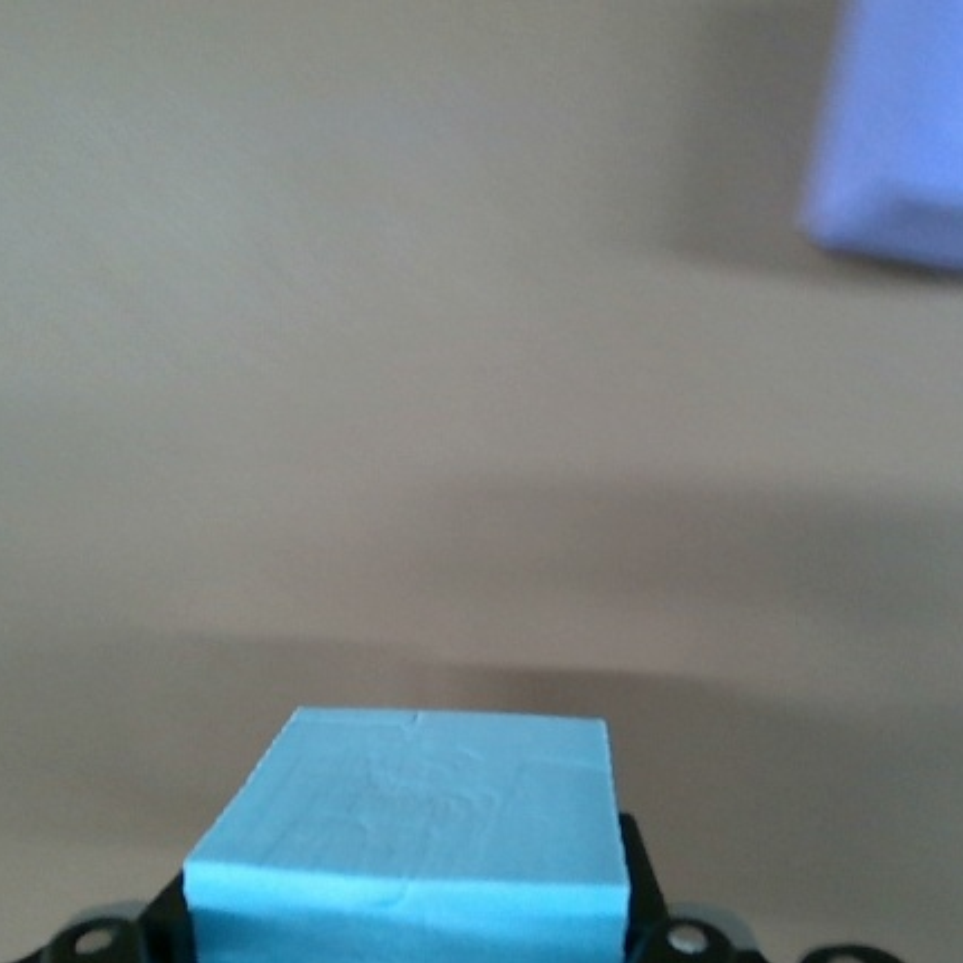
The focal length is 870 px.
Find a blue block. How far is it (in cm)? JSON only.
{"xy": [410, 888], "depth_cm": 11.2}
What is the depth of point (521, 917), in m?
0.113
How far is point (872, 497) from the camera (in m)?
0.230
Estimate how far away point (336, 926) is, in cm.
11.4
